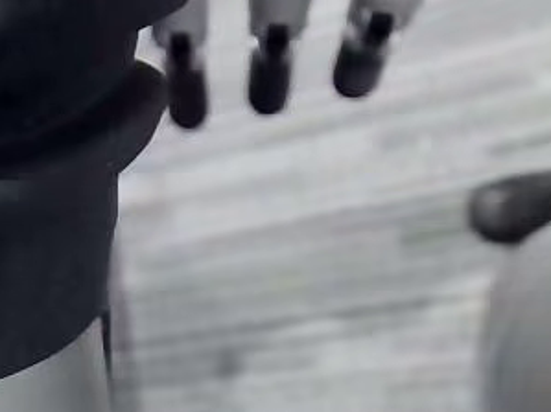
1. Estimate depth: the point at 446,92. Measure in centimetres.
The point at 446,92 sits about 56.1cm away.
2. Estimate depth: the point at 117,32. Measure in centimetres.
The point at 117,32 sits about 5.9cm away.
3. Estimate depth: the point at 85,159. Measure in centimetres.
The point at 85,159 sits about 6.3cm away.
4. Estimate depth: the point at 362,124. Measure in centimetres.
The point at 362,124 sits about 57.9cm away.
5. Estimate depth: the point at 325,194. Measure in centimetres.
The point at 325,194 sits about 58.3cm away.
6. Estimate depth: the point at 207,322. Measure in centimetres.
The point at 207,322 sits about 60.6cm away.
